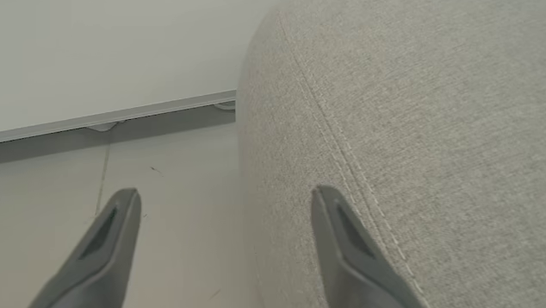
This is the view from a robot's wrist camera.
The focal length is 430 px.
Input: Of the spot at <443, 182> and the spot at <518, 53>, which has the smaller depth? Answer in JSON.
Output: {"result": "spot at <443, 182>"}
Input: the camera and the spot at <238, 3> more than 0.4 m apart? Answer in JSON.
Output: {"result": true}
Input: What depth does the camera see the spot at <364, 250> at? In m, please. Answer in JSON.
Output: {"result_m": 0.091}
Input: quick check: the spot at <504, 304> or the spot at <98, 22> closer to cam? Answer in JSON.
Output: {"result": "spot at <504, 304>"}
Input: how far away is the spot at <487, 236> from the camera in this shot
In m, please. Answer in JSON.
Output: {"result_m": 0.147}
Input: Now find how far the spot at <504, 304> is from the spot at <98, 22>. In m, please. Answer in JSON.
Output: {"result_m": 0.597}
